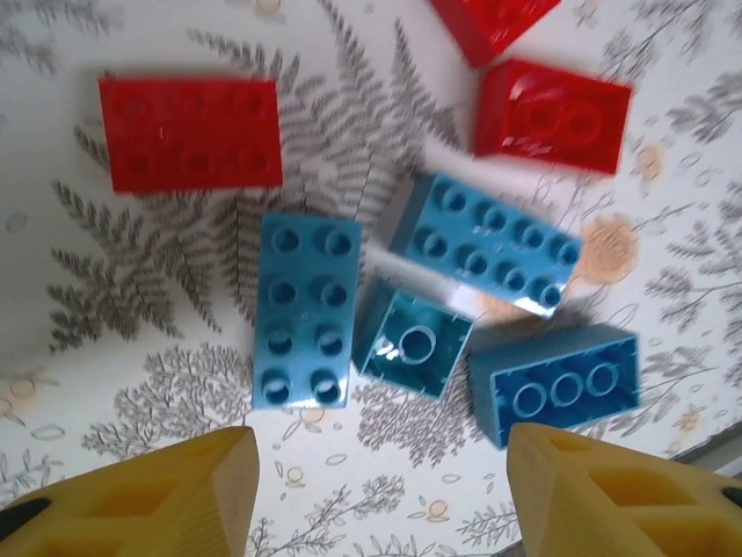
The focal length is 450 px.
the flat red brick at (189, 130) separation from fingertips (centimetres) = 10.1
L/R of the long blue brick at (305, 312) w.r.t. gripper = left
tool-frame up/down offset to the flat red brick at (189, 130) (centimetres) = up 5.4
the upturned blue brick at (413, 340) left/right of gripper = right
